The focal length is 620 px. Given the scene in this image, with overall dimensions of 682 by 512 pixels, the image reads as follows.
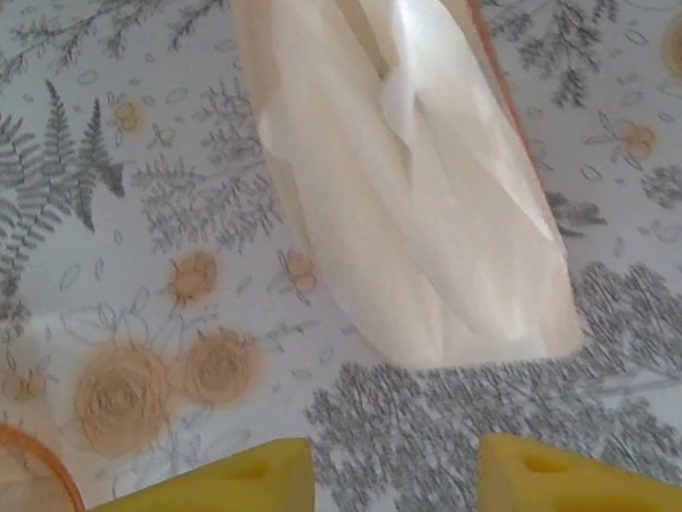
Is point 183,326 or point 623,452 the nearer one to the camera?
point 623,452

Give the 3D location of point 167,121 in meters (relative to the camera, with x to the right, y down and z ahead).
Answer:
(-0.077, -0.060, 0.280)

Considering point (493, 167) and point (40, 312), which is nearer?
point (493, 167)

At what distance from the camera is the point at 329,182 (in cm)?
15.6

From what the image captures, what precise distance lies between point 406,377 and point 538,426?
0.05 metres

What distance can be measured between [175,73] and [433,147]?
0.590 ft

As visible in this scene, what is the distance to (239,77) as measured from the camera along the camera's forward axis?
0.28 meters

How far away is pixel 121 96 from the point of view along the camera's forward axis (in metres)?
0.29

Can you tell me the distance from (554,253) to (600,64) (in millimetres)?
125

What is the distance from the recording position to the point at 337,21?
0.14 m

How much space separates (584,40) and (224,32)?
159 mm

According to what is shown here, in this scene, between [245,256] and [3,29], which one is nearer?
[245,256]

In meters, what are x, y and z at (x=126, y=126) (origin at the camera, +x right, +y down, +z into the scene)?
(-0.096, -0.058, 0.283)

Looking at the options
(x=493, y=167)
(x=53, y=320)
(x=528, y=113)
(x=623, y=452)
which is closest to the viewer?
(x=493, y=167)

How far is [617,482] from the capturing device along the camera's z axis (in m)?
0.07

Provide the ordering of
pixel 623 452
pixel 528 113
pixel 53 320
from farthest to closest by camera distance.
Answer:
pixel 53 320 > pixel 528 113 > pixel 623 452

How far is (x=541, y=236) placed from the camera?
15.7 cm

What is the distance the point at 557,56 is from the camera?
0.25m

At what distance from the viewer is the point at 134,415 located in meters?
0.26

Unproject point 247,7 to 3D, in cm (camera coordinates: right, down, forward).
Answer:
(-2.2, -5.9, 14.6)

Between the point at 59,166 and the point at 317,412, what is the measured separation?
16.0cm

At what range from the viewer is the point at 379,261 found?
6.66 inches

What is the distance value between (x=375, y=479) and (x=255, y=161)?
138mm
